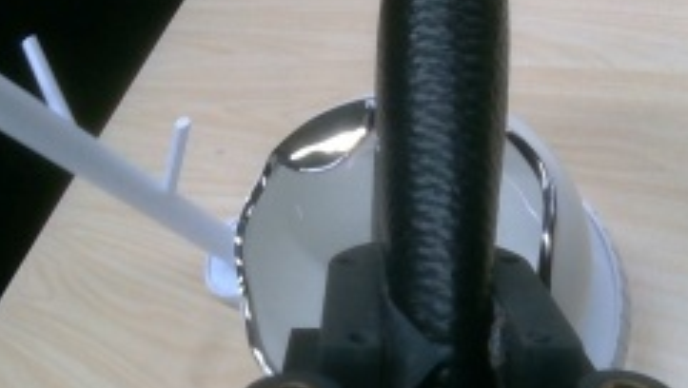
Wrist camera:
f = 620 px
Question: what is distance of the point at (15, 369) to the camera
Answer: 48.7 centimetres

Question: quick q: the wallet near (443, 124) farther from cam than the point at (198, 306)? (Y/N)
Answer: N

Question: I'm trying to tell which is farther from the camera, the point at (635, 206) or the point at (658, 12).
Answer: The point at (658, 12)

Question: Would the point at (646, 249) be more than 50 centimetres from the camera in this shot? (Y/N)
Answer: N

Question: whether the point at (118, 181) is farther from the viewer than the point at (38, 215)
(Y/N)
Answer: N

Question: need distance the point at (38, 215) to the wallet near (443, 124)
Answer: 68.0 centimetres

